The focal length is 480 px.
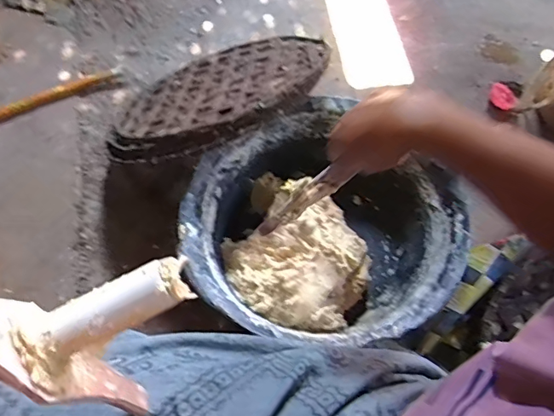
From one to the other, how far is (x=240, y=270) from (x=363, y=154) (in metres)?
0.372

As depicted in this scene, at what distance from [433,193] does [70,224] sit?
2.136 feet

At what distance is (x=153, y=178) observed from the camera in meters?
0.946

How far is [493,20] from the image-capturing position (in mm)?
1158

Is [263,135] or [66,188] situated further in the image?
[66,188]

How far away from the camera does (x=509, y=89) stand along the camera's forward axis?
103.3 cm

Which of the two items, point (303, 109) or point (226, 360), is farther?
point (303, 109)

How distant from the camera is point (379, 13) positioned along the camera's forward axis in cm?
121.6

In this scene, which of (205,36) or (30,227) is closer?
(30,227)

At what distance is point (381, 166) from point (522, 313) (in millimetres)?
548

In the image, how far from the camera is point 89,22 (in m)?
1.145

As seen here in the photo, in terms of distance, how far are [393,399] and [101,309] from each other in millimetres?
284

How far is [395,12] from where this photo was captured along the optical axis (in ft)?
3.859

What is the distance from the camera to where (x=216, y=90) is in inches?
34.16

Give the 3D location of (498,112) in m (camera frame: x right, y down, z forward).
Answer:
(0.471, -0.204, 1.030)

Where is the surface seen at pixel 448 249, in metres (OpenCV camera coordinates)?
(0.253, 0.061, 0.712)

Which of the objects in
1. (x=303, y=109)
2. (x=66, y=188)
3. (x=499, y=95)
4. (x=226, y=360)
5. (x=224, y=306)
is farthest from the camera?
(x=499, y=95)

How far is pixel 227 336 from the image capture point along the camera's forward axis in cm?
54.1

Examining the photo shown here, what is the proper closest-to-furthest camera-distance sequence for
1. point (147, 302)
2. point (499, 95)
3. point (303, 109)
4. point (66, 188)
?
1. point (147, 302)
2. point (303, 109)
3. point (66, 188)
4. point (499, 95)

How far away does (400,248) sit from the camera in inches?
34.01

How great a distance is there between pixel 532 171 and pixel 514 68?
0.795m

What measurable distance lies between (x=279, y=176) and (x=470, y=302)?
39.4 centimetres

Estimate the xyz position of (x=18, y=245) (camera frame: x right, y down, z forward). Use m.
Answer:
(-0.463, 0.066, 0.865)
